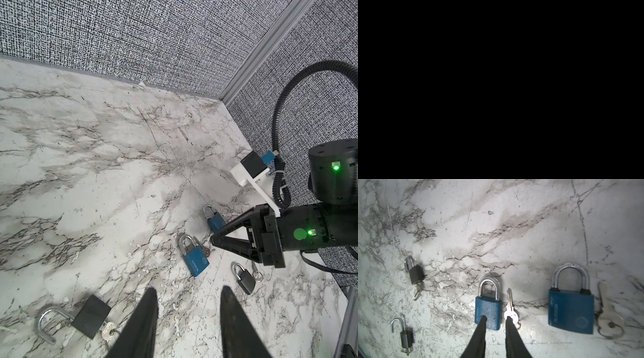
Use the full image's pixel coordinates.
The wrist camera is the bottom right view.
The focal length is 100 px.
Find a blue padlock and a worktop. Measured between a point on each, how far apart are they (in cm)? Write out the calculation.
Blue padlock: pixel (488, 312), depth ≈ 13.0 cm
Worktop: pixel (497, 225), depth ≈ 13.7 cm
Gap across the image ≈ 10.9 cm
Depth gap = 13.7 - 13.0 = 0.7 cm
Total distance = sqrt(gap across the image^2 + depth gap^2) = sqrt(10.9^2 + 0.7^2) = 10.9 cm
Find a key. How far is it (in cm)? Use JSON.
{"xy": [510, 312], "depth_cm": 13.1}
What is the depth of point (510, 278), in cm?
13.2
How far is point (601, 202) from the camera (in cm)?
9.5
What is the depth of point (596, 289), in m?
0.10
